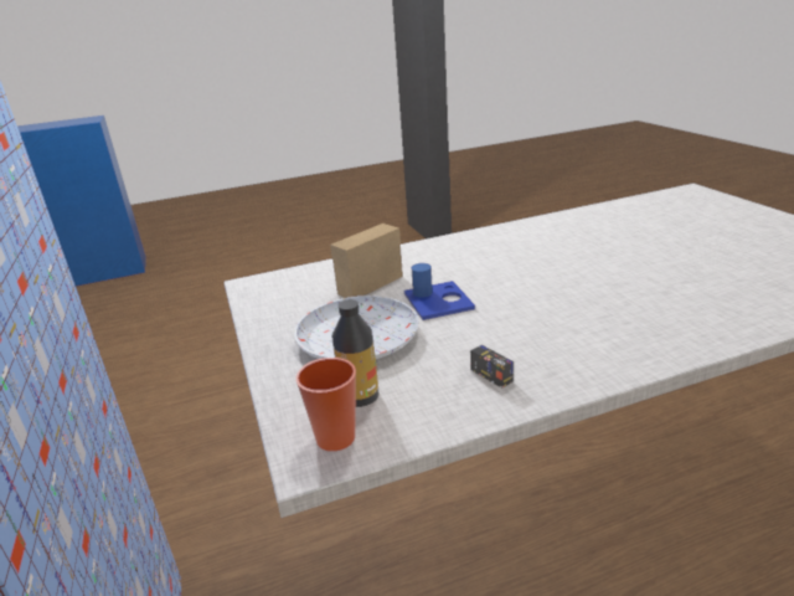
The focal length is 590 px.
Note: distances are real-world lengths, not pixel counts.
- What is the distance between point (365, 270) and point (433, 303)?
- about 163 millimeters
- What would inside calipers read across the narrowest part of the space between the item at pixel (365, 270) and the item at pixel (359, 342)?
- about 293 millimeters
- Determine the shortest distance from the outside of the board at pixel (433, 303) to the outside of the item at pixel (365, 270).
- about 61 millimeters
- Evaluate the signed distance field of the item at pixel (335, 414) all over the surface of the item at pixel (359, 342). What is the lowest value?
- about 31 millimeters
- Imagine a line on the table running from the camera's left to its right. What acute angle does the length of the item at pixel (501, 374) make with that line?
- about 52 degrees
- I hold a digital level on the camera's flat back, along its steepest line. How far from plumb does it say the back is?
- about 27 degrees
